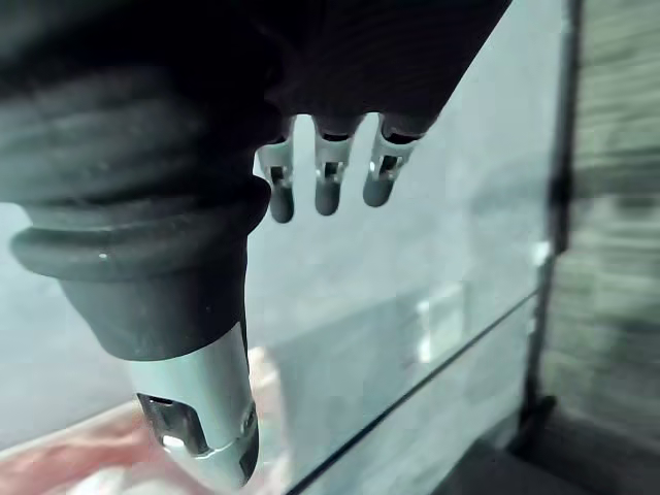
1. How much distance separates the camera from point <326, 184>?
Around 17.1 cm
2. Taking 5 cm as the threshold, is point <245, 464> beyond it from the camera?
Yes
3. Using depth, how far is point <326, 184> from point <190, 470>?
Around 13.7 cm
